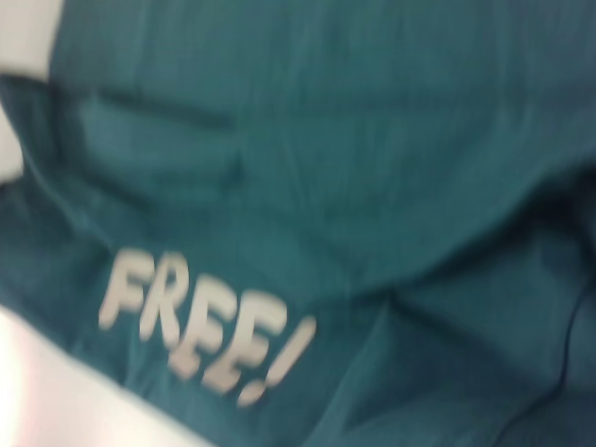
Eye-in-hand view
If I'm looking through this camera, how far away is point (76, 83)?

About 49.4 centimetres

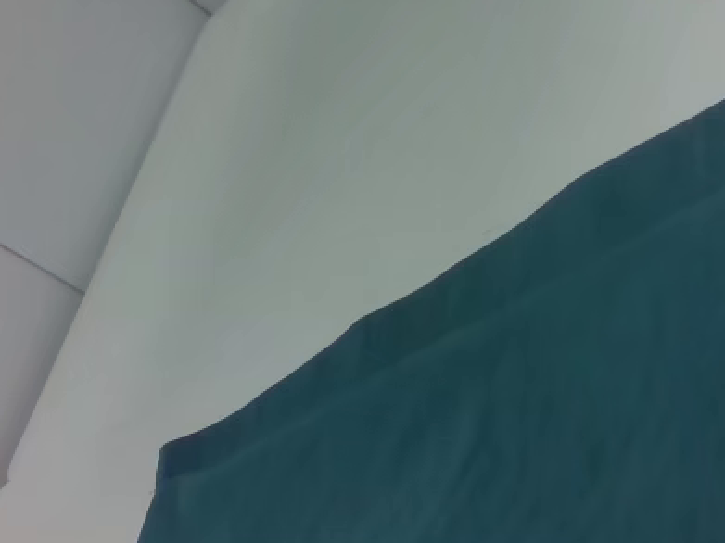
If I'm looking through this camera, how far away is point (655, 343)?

About 39.2 centimetres

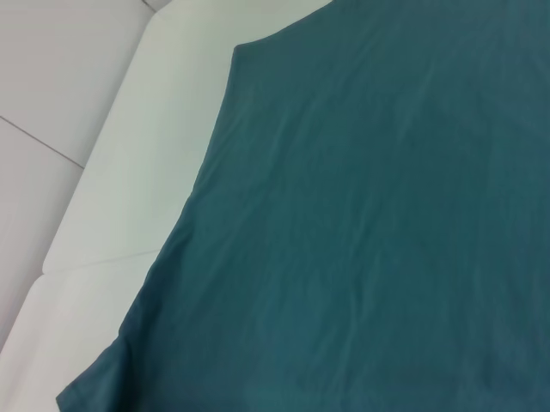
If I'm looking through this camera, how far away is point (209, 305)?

About 49.8 centimetres

